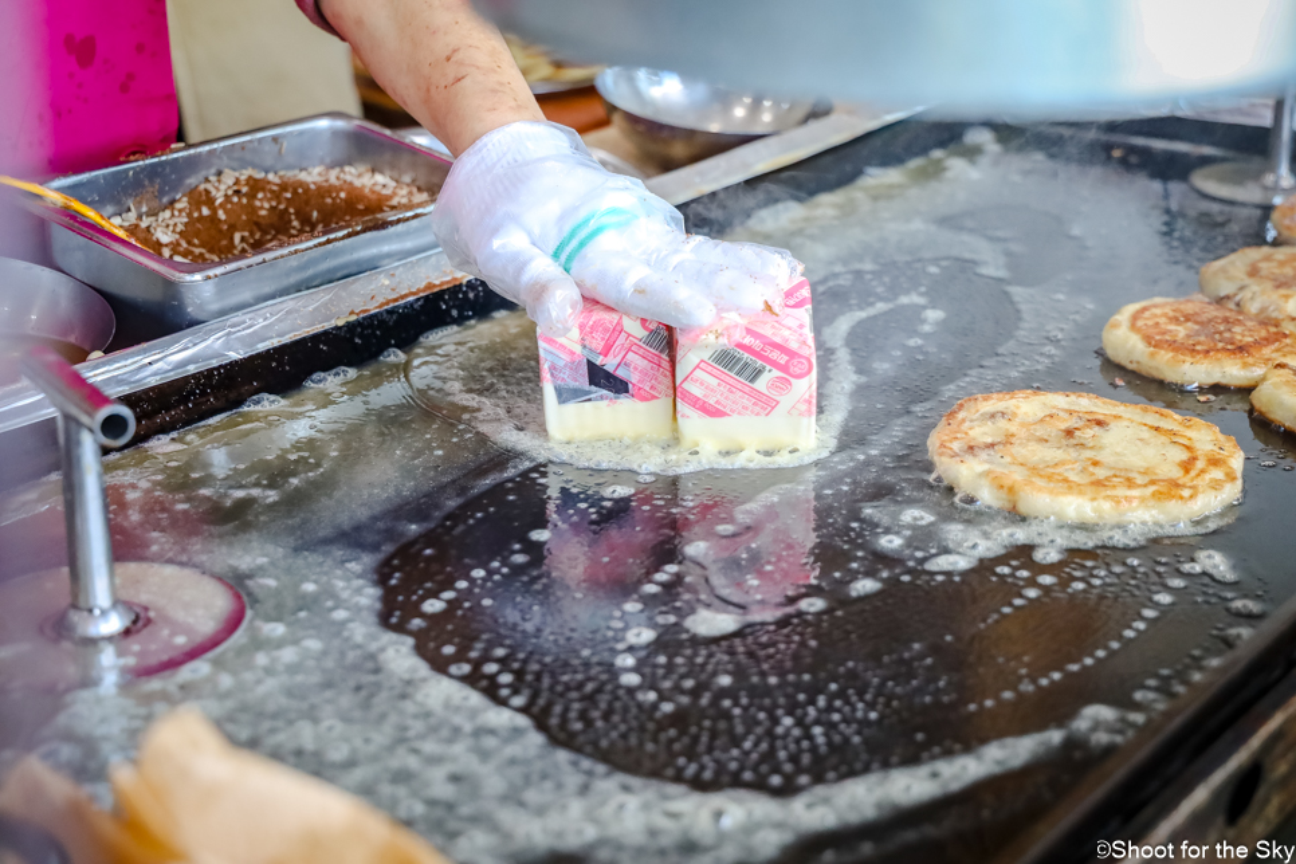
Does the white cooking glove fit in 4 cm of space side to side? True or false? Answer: false
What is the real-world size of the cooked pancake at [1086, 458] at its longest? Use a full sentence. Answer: The true length of the cooked pancake at [1086, 458], not its pixel size, is 16.1 cm.
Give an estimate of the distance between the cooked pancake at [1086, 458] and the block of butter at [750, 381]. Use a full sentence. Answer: The vector from the cooked pancake at [1086, 458] to the block of butter at [750, 381] has a length of 17.5 cm.
